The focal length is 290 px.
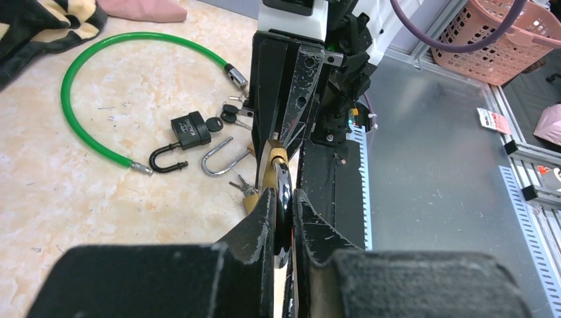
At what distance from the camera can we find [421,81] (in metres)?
0.751

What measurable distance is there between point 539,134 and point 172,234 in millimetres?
3052

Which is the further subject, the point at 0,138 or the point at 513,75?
the point at 513,75

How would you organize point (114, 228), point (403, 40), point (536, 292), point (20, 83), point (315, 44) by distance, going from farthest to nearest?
point (403, 40) → point (536, 292) → point (20, 83) → point (114, 228) → point (315, 44)

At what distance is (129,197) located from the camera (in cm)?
39.9

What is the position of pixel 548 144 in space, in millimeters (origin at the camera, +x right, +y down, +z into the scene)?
(2203, -125, 2367)

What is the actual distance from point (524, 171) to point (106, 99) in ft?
2.958

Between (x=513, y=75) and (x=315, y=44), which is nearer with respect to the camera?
(x=315, y=44)

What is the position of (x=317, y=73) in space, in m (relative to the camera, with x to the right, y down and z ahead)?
(0.027, -0.070, 0.233)

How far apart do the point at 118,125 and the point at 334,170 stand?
0.367m

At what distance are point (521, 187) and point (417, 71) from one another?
374 mm

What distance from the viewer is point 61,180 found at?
1.262ft

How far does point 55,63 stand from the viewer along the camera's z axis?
0.477 meters

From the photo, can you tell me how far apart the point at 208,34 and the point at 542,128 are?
289.9cm

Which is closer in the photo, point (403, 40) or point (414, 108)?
point (414, 108)

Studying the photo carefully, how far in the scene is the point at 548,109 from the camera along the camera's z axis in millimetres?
2449

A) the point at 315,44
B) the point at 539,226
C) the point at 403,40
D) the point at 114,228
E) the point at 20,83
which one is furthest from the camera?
the point at 403,40

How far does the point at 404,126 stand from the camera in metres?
0.637

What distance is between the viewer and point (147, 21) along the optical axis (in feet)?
1.937

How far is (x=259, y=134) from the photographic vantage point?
0.815 ft

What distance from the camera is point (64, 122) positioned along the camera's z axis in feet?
1.408

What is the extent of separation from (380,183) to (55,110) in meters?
0.552

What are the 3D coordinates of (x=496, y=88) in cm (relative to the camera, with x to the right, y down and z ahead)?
(63.3, -21.1, 84.6)
